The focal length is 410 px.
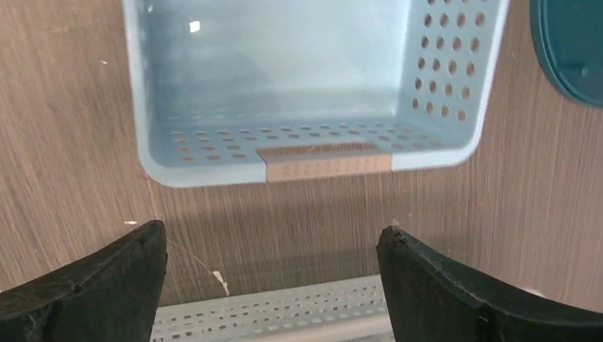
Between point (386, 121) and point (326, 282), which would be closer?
point (386, 121)

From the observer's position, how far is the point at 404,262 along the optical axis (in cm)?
11.9

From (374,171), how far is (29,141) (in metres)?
0.21

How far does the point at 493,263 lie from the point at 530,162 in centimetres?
11.2

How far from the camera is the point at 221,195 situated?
308 mm

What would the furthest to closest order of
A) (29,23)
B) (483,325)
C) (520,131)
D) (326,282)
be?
(520,131) → (326,282) → (29,23) → (483,325)

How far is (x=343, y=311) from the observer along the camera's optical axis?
29.0 cm

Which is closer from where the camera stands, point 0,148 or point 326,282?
point 0,148

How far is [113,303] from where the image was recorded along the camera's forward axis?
3.85 inches

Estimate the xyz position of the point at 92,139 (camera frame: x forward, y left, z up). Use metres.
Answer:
(0.262, 0.137, 0.021)

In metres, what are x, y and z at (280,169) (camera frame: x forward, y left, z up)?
(0.222, 0.012, 0.001)

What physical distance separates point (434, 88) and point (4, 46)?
27.6cm

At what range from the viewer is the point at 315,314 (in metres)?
0.29

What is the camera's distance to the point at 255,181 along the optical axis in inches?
8.59

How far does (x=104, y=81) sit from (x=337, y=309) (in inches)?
8.82

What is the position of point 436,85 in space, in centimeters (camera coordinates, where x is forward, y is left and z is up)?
(30.1, -9.6, 6.1)

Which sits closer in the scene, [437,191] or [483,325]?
[483,325]

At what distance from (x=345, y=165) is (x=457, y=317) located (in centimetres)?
15.6

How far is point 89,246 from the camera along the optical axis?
0.28 meters

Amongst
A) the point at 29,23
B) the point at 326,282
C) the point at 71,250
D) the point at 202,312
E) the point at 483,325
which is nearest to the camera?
the point at 483,325

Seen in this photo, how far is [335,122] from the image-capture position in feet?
1.03

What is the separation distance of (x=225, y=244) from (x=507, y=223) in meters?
0.29

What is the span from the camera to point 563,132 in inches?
16.56
